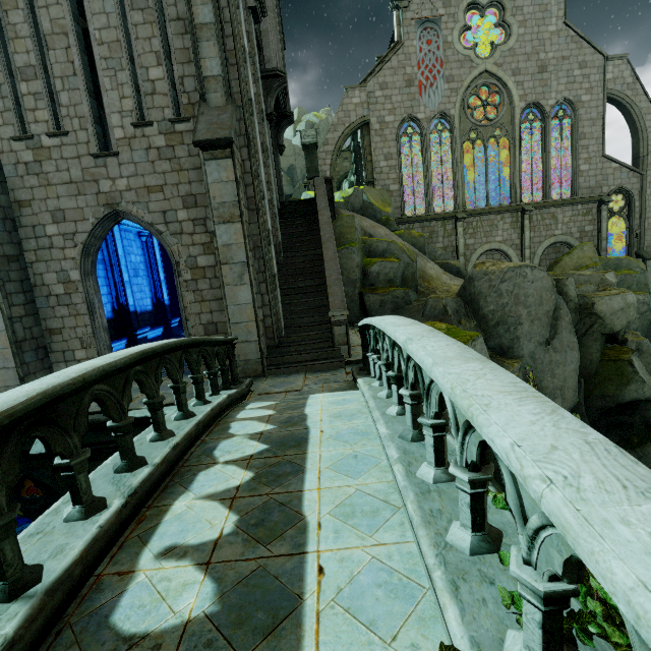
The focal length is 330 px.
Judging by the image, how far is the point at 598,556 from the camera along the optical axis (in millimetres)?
817

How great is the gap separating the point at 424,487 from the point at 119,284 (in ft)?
47.2

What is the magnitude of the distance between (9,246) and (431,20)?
2799cm

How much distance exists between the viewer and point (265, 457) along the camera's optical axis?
13.0ft

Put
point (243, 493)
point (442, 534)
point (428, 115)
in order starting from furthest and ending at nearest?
point (428, 115) > point (243, 493) > point (442, 534)

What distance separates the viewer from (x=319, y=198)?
47.1ft

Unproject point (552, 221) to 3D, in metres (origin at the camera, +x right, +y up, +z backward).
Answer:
(16.92, 7.76, -24.22)

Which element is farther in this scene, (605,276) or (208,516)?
(605,276)

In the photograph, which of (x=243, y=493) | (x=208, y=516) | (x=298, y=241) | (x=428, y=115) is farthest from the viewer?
(x=428, y=115)

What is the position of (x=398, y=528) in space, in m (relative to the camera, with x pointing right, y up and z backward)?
(0.59, -1.65, -2.64)

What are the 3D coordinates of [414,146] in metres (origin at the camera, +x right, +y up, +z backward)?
(13.71, 27.51, -50.16)

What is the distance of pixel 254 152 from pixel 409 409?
840 centimetres

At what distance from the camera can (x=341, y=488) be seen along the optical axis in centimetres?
320

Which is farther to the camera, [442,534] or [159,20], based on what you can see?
[159,20]

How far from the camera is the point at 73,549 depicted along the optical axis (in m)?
2.41

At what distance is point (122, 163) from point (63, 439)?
29.9 feet

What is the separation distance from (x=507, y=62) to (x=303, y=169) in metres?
25.8

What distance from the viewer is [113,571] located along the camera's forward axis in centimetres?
254

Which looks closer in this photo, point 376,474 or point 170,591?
point 170,591

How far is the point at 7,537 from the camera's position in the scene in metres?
2.09

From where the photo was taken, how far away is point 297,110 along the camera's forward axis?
45.1 meters

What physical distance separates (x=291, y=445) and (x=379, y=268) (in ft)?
38.0

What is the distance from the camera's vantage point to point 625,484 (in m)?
0.98
